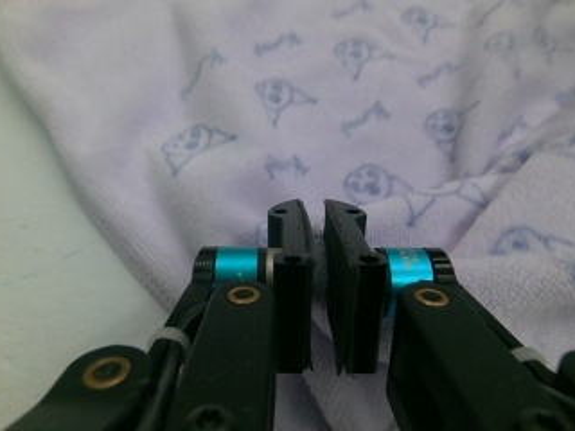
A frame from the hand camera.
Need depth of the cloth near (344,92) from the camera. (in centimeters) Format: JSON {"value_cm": 18.4}
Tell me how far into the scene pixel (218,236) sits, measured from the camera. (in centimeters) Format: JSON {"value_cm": 12.1}
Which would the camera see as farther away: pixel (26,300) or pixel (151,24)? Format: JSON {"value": "pixel (151,24)"}
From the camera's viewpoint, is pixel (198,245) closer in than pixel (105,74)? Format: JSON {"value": true}
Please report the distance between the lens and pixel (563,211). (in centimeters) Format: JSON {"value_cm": 13.9}
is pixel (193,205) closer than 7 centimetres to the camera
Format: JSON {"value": false}
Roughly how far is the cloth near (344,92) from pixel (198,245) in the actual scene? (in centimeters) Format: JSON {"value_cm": 10.7}
